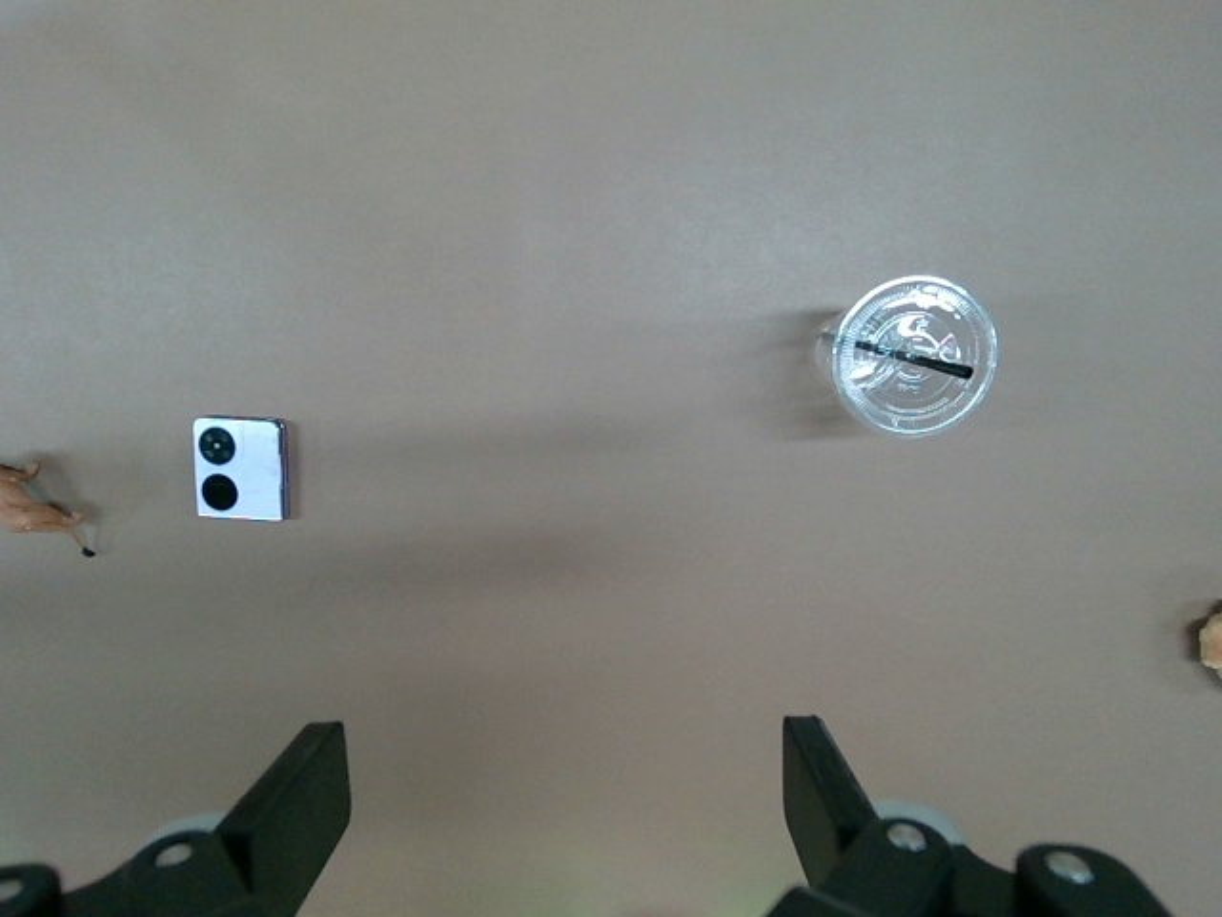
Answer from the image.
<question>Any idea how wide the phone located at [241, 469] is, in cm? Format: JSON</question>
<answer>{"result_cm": 8.0}</answer>
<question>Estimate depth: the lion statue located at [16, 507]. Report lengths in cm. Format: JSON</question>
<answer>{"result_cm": 61.4}</answer>
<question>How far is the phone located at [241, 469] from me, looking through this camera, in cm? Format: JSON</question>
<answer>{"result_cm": 61.4}</answer>
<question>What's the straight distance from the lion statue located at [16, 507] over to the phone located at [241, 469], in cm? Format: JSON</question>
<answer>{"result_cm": 19.3}</answer>
